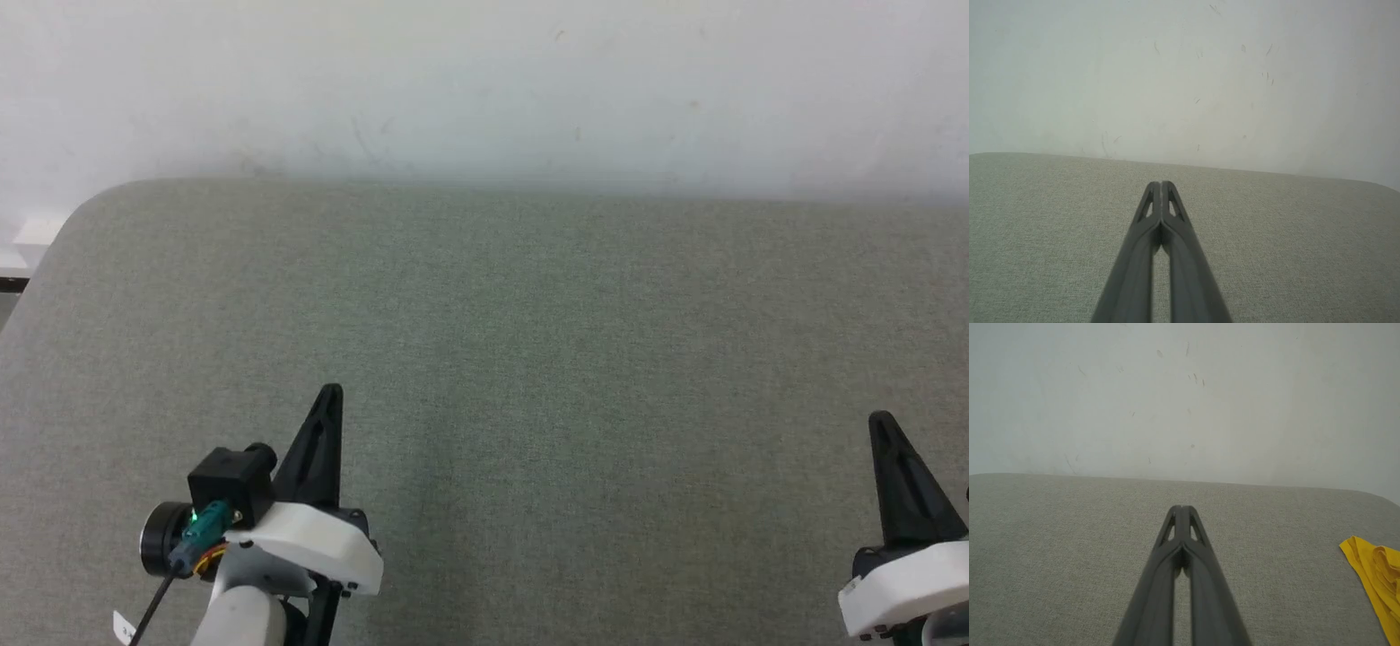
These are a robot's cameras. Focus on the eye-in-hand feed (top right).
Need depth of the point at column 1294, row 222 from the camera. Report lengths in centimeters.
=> about 31.7 cm
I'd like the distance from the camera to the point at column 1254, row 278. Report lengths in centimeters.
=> about 23.5 cm
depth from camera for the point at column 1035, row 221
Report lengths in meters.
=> about 0.257 m
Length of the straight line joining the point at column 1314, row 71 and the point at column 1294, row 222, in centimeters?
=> about 40.3 cm
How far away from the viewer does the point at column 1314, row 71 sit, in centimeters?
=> about 53.4 cm
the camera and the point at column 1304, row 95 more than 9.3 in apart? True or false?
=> true
